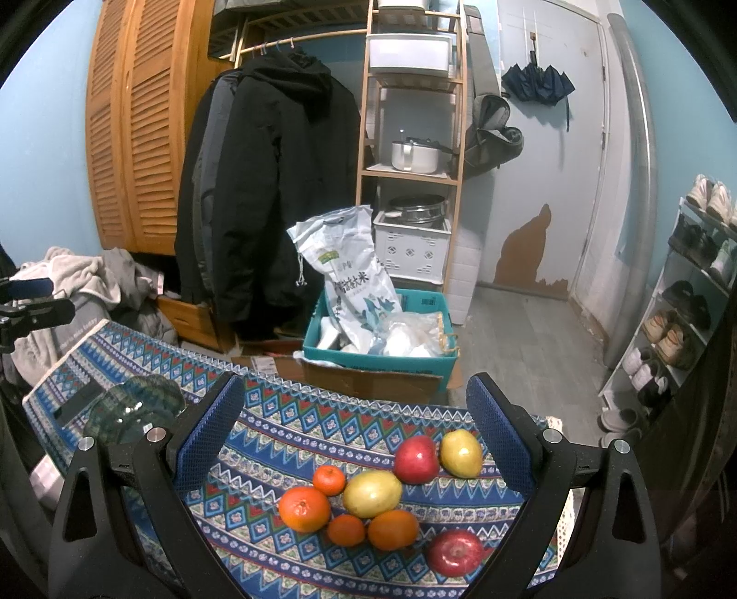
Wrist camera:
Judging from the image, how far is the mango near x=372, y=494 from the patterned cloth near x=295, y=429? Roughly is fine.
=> 7 inches
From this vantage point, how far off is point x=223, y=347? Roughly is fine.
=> 40 inches
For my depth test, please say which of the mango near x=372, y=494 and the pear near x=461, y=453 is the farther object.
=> the pear
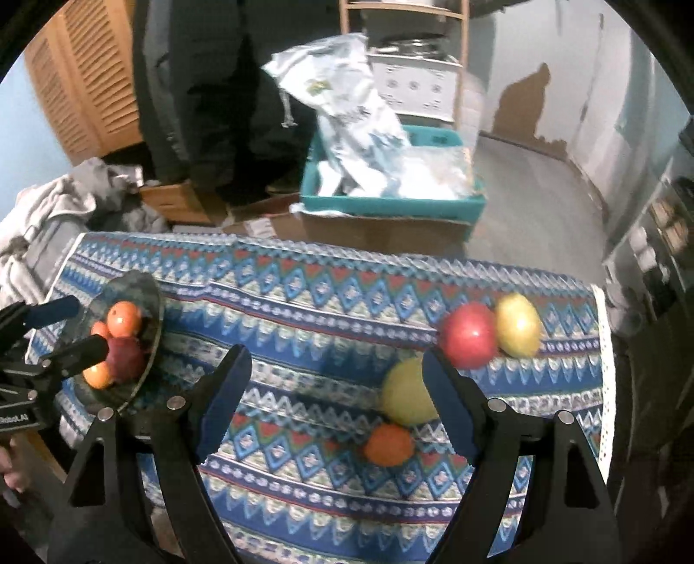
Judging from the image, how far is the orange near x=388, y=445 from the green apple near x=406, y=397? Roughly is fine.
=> 2 inches
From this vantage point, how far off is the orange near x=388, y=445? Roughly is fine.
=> 8 inches
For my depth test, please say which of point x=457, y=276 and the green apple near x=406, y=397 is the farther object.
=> point x=457, y=276
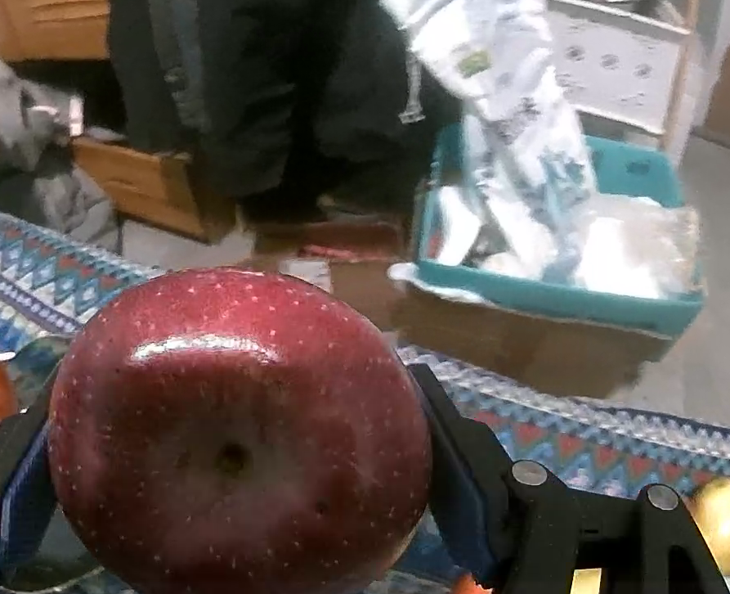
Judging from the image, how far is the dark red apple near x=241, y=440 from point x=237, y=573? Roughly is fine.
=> 1 inch
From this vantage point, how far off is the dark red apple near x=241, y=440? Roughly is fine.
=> 3 inches
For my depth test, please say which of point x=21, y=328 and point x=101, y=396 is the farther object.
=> point x=21, y=328
